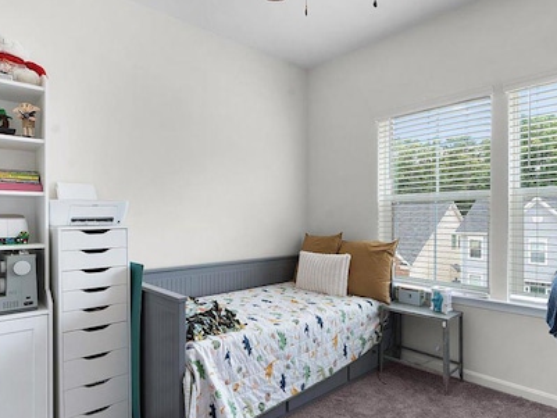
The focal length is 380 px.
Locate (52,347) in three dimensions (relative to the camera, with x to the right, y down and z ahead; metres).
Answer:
(-1.19, 0.73, 1.90)

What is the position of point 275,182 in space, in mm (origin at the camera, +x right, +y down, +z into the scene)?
(-33, -245, 3680)

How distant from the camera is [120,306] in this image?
2.11 metres

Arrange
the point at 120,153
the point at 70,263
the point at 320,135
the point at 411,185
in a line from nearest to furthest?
the point at 70,263
the point at 120,153
the point at 411,185
the point at 320,135

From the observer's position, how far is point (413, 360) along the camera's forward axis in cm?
302

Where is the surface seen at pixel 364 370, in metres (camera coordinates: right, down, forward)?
(0.66, 1.24, 2.84)

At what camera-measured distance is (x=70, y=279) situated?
195 cm

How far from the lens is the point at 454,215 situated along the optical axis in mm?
2952

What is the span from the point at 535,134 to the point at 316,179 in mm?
1872

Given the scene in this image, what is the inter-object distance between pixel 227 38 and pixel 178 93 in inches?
28.5

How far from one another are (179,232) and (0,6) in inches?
67.7

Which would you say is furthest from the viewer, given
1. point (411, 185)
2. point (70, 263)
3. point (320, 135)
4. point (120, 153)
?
point (320, 135)

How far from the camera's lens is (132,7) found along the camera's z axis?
2.72m

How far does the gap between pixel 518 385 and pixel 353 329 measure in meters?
1.16

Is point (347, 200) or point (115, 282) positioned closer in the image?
point (115, 282)

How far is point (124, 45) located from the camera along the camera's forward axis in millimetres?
2670

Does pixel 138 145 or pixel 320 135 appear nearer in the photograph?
pixel 138 145

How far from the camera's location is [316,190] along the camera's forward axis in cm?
390

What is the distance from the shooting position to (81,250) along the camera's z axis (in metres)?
2.00

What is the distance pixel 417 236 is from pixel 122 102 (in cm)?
249

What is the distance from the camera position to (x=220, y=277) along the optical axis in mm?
3117

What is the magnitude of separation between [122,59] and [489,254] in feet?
9.63

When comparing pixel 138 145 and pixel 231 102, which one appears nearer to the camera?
pixel 138 145
